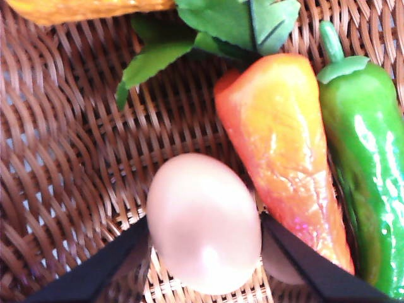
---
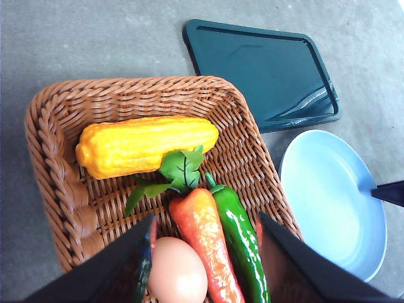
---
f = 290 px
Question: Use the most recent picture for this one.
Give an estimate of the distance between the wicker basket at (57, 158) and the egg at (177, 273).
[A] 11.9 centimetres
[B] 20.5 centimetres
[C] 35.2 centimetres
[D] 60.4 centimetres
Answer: A

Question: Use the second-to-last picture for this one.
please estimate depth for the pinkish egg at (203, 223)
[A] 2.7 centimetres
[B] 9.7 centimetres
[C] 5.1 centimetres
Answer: B

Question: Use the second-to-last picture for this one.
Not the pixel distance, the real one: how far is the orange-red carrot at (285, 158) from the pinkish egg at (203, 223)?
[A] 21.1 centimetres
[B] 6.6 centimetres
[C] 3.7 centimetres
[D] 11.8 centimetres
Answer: C

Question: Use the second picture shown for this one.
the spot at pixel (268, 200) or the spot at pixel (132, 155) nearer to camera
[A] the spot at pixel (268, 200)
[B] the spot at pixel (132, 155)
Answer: B

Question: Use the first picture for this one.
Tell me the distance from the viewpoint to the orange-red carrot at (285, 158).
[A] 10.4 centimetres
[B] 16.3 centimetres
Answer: A

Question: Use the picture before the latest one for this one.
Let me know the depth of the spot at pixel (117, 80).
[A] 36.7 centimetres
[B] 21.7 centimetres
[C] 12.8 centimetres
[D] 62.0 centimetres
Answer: C

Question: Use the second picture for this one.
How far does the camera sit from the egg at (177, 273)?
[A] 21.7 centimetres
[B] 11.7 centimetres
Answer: A

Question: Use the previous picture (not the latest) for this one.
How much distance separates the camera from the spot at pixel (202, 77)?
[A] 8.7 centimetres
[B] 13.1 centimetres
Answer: B

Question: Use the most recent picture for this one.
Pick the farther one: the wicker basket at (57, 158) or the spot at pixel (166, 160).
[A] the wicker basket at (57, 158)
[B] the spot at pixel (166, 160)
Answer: B

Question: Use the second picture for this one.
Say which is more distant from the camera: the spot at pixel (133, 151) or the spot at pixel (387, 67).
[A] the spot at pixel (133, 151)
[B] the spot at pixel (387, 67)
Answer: B

